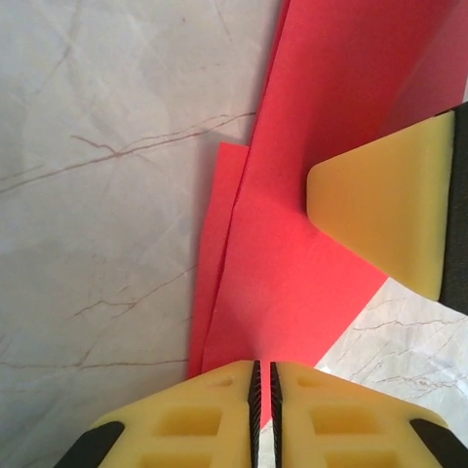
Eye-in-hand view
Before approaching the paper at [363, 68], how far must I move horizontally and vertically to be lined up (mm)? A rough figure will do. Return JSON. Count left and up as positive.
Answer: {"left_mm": -27, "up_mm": 68}
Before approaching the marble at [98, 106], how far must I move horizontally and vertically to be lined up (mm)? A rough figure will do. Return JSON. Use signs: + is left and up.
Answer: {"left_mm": 29, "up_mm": 63}
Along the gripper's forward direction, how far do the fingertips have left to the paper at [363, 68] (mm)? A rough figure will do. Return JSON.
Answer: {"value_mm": 47}
